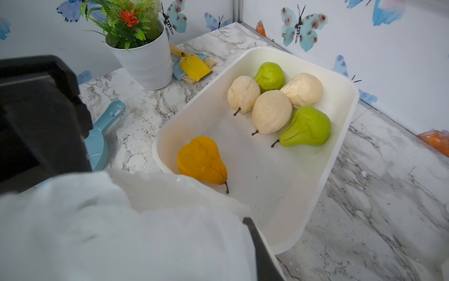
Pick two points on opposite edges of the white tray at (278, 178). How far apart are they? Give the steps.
Physical size ≈ 24.9 cm
Edge pixels: (204, 87), (327, 178)
Size in the image = sqrt((327 - 204)^2 + (178 - 87)^2) = 153 px
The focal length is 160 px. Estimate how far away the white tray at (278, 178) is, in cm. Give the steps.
Distance from the camera = focal length * physical size / size in the image = 160 * 24.9 / 153 = 26.0 cm
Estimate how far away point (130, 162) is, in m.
0.31
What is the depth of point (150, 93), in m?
0.41
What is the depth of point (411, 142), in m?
0.32
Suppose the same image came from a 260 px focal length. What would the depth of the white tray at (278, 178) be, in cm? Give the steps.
Distance from the camera = focal length * physical size / size in the image = 260 * 24.9 / 153 = 42.3 cm
